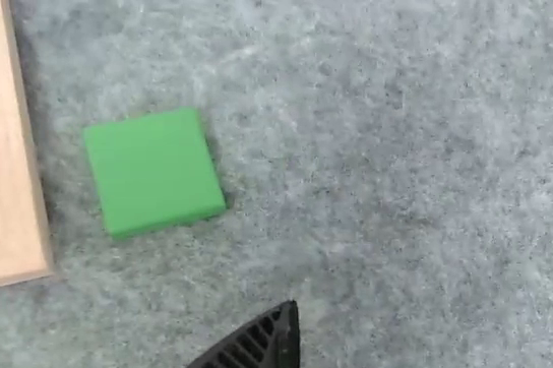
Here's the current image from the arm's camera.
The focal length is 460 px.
Side to side, the width of the green square is about 0.035 m.
The estimated depth of the green square from the camera is 0.146 m.
